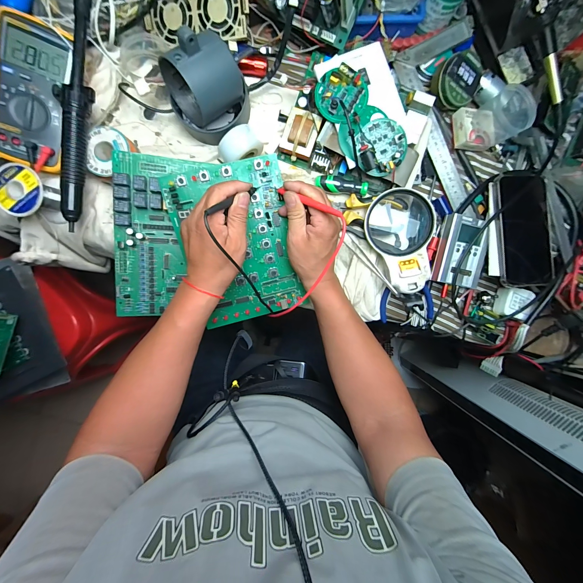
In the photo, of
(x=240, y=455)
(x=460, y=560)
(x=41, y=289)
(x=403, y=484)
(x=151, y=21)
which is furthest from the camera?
(x=41, y=289)

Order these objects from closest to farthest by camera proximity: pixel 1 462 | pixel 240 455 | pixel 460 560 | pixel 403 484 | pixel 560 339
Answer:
pixel 460 560, pixel 403 484, pixel 240 455, pixel 560 339, pixel 1 462

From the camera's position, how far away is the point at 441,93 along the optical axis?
1.296 ft

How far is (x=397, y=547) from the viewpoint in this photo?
0.22 meters

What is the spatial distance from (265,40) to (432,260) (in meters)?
0.42

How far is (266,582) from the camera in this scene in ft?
0.65

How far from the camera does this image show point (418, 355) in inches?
37.79

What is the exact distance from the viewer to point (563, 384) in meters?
0.61

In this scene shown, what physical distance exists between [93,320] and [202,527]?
61.9 centimetres

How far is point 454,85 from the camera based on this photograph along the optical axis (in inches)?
15.25

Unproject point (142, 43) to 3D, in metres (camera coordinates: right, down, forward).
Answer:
(-0.212, -0.354, 0.386)

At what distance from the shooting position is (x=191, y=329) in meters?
0.33

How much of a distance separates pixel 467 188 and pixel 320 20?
0.32 m

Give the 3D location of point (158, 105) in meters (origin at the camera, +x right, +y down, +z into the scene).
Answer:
(-0.201, -0.281, 0.407)

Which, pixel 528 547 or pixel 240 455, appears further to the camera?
pixel 528 547

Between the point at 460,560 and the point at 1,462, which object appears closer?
the point at 460,560

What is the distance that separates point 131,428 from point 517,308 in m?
0.56

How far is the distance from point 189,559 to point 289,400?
0.23 m

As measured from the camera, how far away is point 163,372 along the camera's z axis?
320mm

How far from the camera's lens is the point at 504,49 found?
0.41 meters

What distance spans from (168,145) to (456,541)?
1.878 ft

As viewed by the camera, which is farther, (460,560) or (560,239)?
(560,239)

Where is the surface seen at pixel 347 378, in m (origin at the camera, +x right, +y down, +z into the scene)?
(0.079, 0.122, 0.383)
